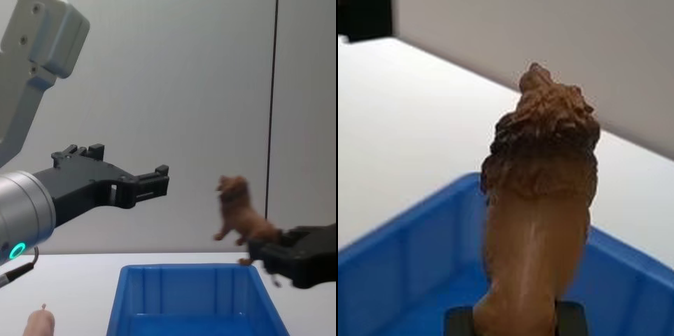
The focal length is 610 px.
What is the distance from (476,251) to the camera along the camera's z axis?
411 mm

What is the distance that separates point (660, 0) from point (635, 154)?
0.133 m

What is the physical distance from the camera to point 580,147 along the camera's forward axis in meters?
0.167

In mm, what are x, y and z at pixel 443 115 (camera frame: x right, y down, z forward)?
(-59, -50, 579)

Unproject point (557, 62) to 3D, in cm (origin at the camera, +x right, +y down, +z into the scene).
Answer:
(4.9, -10.2, 59.3)

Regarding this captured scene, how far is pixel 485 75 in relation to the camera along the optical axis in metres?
0.652

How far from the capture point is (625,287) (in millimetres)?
339

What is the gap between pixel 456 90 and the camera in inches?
24.21

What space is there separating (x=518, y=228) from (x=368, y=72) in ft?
1.657

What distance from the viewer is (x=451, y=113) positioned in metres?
0.580

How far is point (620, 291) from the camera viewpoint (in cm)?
34.2

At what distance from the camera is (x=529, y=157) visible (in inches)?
6.55

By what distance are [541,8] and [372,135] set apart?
0.199 m

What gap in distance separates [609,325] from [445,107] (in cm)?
30.1

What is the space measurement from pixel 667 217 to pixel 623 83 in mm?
141

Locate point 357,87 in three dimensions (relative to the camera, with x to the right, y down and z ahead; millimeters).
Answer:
(-149, -81, 608)

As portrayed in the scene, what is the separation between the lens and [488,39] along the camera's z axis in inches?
25.00
